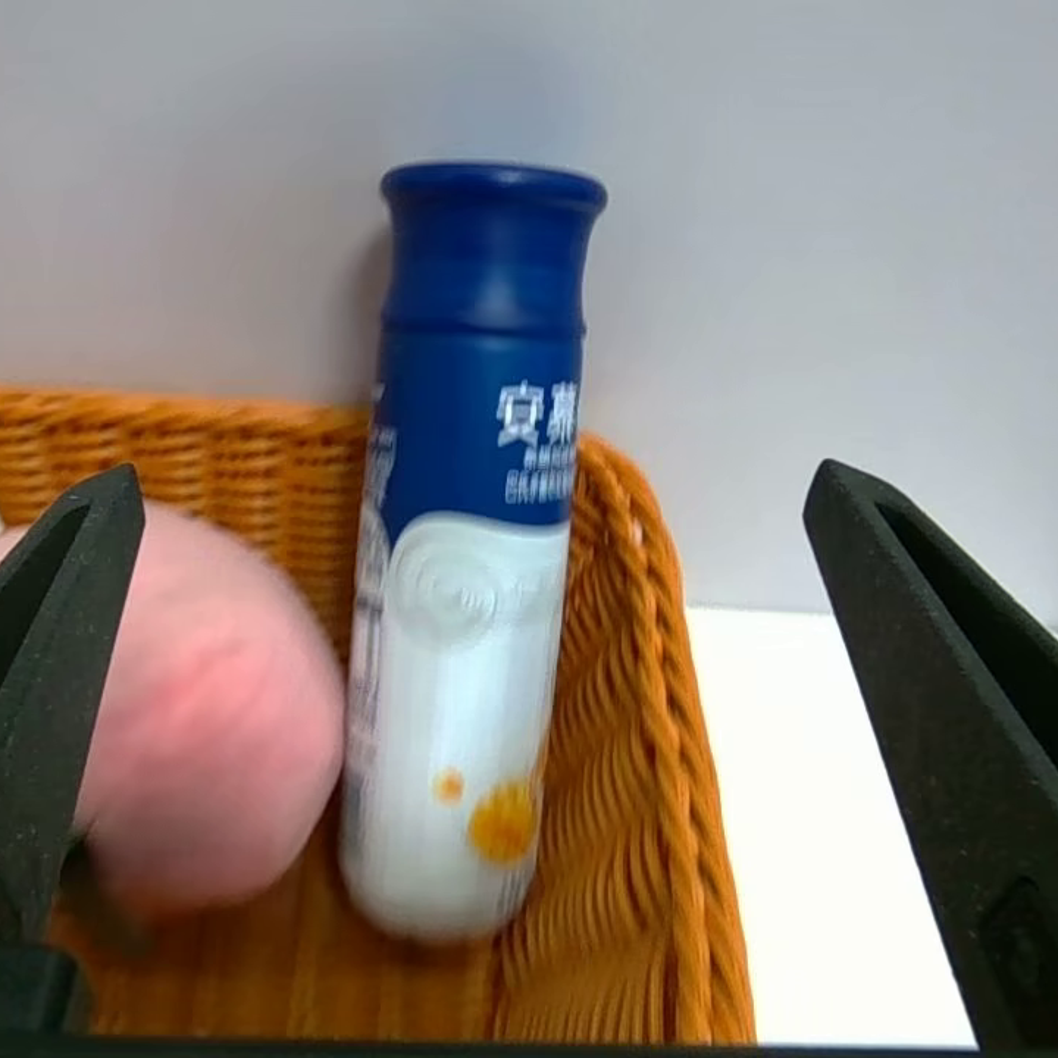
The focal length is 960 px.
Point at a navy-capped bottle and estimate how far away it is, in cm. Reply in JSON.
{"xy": [462, 560], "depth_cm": 20.7}
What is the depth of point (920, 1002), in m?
0.262
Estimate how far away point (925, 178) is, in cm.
23.1
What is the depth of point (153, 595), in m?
0.220
